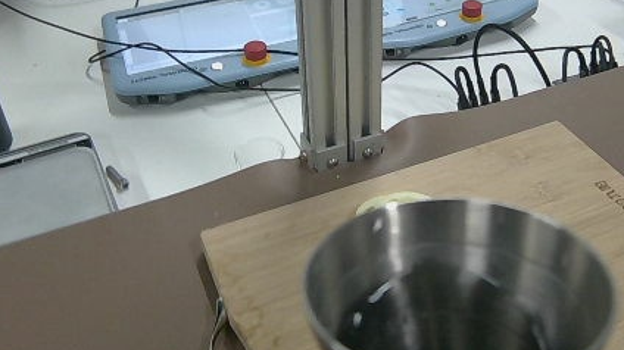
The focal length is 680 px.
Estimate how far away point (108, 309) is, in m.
0.466
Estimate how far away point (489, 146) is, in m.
0.592
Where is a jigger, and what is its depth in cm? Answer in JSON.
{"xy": [462, 313], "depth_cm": 22.7}
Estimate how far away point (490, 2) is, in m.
1.013
